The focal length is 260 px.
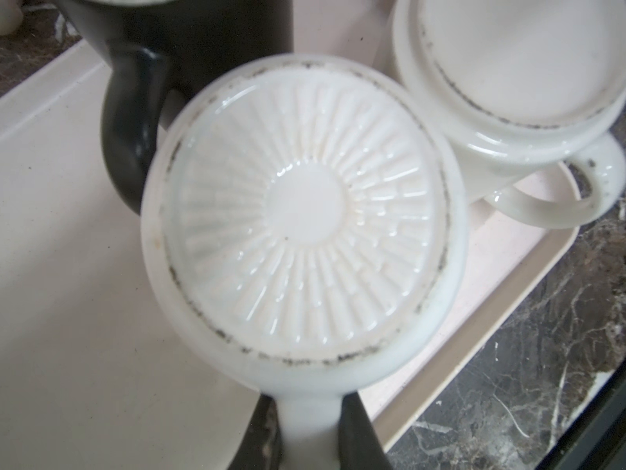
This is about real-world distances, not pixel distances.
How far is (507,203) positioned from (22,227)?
10.56 inches

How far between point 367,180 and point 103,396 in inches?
6.70

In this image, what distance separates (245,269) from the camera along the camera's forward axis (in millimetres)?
66

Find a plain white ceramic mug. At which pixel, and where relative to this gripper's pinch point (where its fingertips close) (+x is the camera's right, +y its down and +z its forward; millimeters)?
(524,61), offset (69, -102, -11)

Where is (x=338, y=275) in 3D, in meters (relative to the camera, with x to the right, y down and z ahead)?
(0.006, 0.010, 0.067)

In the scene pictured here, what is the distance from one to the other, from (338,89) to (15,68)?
0.743ft

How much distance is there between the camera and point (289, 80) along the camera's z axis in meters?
0.07

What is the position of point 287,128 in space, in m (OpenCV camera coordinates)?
(-0.007, -0.027, 0.071)

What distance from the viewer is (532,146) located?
0.271 ft

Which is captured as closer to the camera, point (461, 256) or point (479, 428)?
point (461, 256)

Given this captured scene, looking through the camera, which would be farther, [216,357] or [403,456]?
[403,456]

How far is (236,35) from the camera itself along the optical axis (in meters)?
0.08

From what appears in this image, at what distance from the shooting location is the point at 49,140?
154 millimetres

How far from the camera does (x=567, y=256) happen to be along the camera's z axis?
164mm

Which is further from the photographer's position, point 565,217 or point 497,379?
point 497,379

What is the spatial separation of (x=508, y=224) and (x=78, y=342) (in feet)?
0.83

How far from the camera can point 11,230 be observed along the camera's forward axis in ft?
0.48

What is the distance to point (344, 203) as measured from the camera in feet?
0.23
